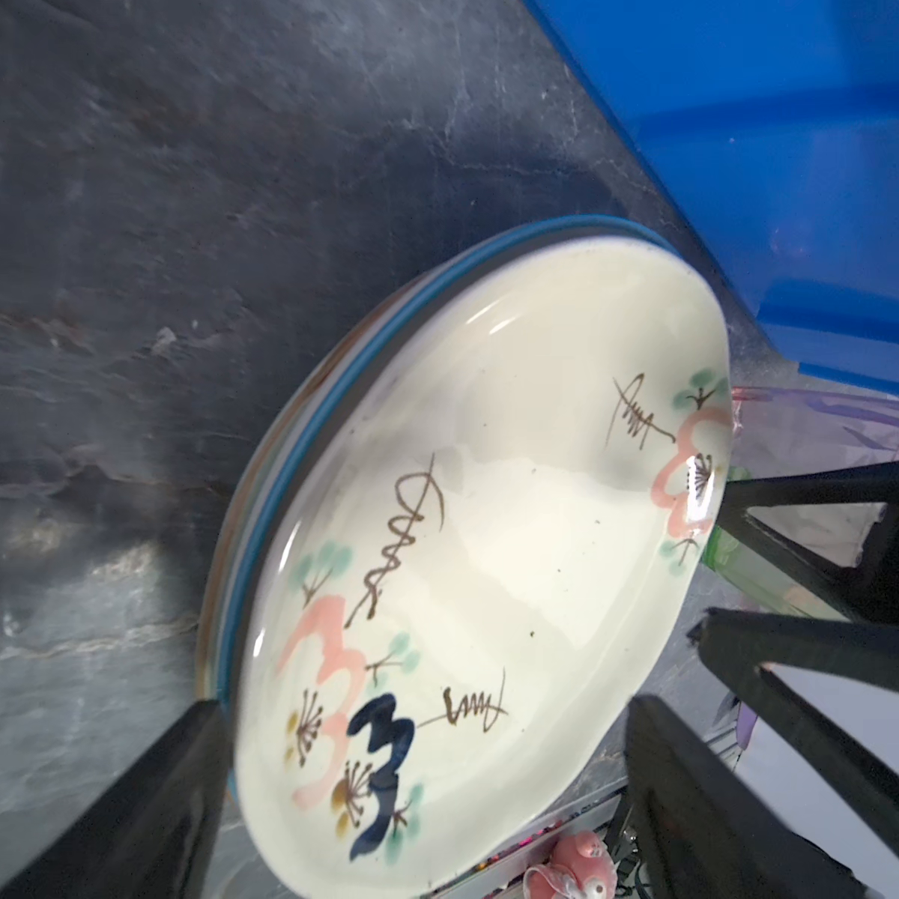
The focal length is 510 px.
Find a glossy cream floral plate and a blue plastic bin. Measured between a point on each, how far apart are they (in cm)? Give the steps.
Glossy cream floral plate: at (490, 507), depth: about 15.1 cm
Blue plastic bin: at (869, 144), depth: about 12.9 cm
Difference in the image plane: about 12.9 cm
Depth difference = 15.1 - 12.9 = 2.2 cm
Straight-line distance = sqrt(difference in the image plane^2 + depth difference^2) = sqrt(12.9^2 + 2.2^2) = 13.1 cm
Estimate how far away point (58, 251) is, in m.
0.09
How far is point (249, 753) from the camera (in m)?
0.10
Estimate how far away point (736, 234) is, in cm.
20.5
